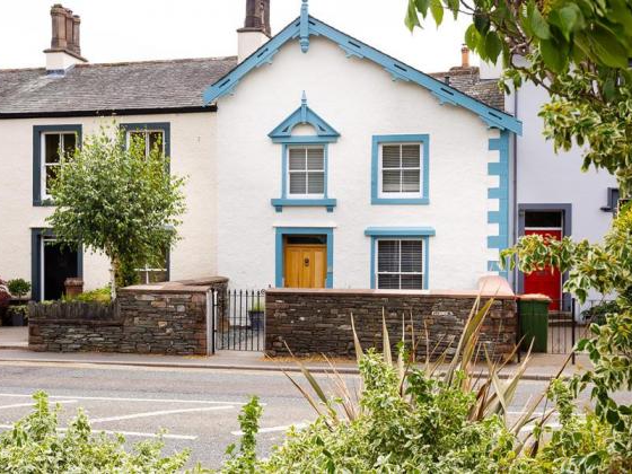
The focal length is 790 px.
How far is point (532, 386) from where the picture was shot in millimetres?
13147

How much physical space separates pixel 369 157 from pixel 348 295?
521 cm

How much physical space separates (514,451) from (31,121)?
20939 millimetres

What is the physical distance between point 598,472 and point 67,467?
2656 mm

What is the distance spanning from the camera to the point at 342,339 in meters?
15.8

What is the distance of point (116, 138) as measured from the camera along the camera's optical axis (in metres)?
18.6

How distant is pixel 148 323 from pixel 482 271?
795 centimetres

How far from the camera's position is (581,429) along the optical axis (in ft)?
14.3

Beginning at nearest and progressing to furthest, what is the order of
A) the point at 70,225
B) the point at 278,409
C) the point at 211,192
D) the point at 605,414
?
the point at 605,414 < the point at 278,409 < the point at 70,225 < the point at 211,192

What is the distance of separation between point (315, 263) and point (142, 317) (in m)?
5.36

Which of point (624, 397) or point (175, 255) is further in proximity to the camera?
point (175, 255)

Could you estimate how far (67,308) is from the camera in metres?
17.0

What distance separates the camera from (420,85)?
1932cm

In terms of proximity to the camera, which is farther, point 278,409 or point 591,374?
point 278,409

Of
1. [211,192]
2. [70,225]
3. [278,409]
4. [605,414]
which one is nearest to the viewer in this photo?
[605,414]

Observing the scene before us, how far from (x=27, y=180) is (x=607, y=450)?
21.4 m

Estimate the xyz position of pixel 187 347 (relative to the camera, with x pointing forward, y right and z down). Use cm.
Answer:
(1639, -264, 227)

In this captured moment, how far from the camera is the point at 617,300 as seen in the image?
149 inches

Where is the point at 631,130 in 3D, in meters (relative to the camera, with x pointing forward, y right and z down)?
(3.65, 1.46, -0.49)

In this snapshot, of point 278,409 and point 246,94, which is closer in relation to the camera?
point 278,409

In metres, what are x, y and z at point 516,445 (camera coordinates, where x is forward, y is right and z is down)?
(5.55, 1.41, 1.46)

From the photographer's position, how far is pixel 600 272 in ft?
12.2

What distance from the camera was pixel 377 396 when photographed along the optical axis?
13.0 ft
